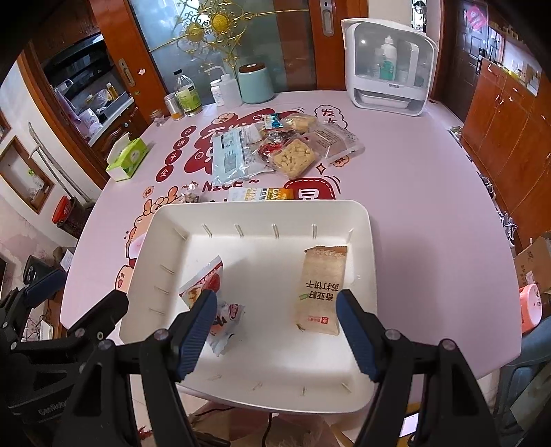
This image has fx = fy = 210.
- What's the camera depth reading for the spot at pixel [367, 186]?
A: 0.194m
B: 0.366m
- B
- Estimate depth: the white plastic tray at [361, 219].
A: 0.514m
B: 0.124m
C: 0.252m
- C
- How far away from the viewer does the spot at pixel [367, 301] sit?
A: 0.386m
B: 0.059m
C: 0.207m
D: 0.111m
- C
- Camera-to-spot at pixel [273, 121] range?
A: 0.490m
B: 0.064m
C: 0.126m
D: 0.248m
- A
